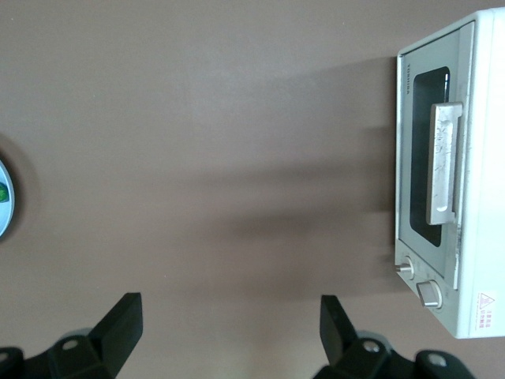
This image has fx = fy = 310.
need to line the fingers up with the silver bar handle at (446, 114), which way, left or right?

Right.

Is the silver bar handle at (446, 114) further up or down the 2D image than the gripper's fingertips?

Up.

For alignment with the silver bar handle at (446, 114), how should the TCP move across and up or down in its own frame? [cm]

Right 20.6 cm / up 11.1 cm.

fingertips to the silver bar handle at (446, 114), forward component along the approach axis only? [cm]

17.5 cm.

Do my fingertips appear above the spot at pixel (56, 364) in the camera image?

Yes.

